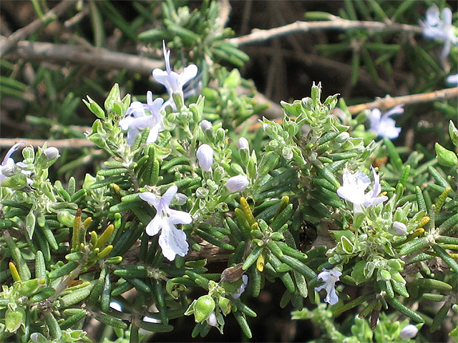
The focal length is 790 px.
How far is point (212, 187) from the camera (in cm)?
24.3
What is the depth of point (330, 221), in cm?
26.1
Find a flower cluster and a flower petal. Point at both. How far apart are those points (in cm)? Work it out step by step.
Flower cluster: at (157, 104), depth: about 25.3 cm
Flower petal: at (172, 241), depth: about 23.9 cm
Difference in the image plane: about 4.3 cm
Depth difference = 25.3 - 23.9 = 1.4 cm
Total distance = sqrt(difference in the image plane^2 + depth difference^2) = sqrt(4.3^2 + 1.4^2) = 4.5 cm
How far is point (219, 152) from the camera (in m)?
0.260
